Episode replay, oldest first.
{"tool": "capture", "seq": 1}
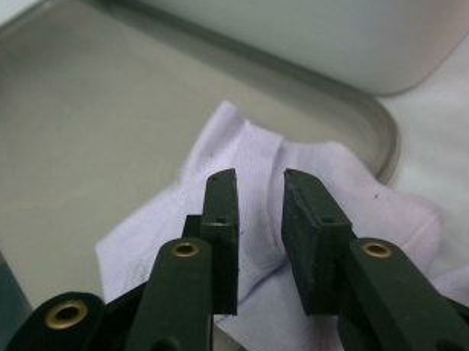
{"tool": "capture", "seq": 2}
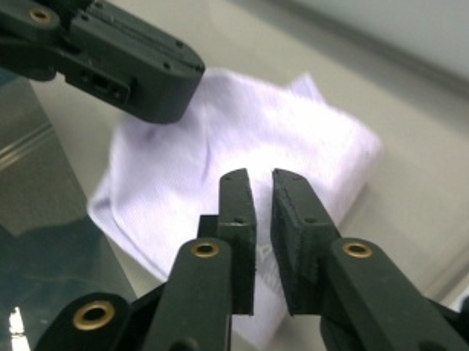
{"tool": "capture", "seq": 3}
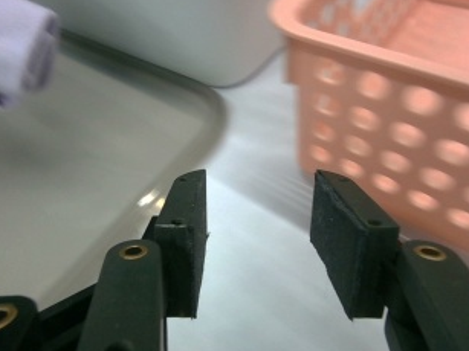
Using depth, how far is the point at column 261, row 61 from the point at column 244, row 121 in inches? Around 1.9 inches
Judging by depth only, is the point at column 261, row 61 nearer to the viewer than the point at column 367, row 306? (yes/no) No
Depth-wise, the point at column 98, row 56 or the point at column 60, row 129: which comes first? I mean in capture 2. The point at column 98, row 56
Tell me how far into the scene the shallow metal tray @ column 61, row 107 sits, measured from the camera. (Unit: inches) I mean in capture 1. Around 8.2 inches
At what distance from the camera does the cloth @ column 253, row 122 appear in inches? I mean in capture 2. Around 4.1 inches
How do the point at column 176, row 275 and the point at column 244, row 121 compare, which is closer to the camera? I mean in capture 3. The point at column 176, row 275
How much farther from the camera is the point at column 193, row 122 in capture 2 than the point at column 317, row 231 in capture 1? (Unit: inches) 1.4 inches
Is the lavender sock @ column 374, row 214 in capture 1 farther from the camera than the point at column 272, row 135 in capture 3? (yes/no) No
